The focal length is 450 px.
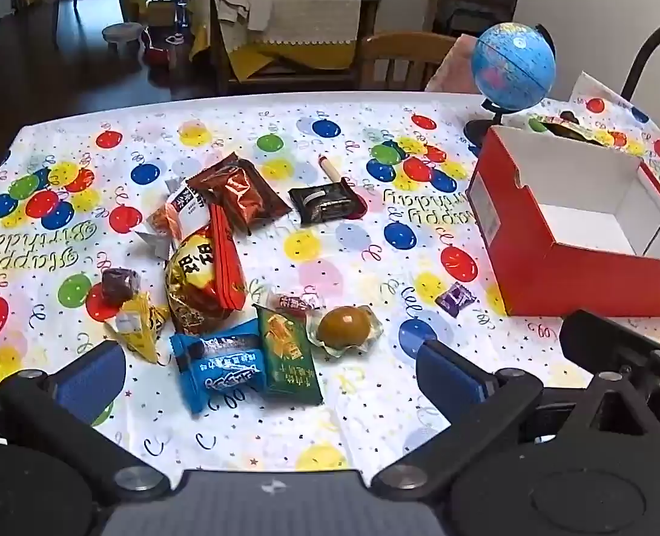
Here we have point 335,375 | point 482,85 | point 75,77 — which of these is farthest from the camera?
point 75,77

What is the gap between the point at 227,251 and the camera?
38.3 centimetres

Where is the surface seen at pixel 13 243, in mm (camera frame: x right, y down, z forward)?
(-353, -23, 420)

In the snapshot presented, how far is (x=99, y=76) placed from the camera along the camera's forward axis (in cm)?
225.7

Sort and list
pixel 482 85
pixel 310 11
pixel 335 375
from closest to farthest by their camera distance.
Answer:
1. pixel 335 375
2. pixel 482 85
3. pixel 310 11

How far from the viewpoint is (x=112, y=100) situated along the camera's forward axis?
2.07m

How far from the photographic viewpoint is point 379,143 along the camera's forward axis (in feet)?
2.15

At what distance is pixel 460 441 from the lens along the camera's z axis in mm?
75

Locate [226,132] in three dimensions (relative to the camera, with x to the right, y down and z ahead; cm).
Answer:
(-14.7, -19.6, 62.3)

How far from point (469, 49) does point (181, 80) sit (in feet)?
5.89

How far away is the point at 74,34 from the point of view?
2.71m

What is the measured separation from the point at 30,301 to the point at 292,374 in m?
0.27

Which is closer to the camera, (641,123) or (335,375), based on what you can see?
(335,375)

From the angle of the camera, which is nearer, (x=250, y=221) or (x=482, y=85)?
(x=250, y=221)

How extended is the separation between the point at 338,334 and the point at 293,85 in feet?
6.81

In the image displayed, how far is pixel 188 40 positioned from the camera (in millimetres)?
2186

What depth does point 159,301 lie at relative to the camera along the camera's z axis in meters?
0.41

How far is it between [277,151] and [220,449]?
0.41 m

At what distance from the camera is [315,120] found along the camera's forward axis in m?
0.68

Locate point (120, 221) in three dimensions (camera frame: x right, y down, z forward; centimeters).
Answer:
(-23.5, -5.1, 47.2)

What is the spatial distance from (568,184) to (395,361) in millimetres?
396

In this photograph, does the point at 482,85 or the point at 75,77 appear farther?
the point at 75,77

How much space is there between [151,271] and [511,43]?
1.883ft
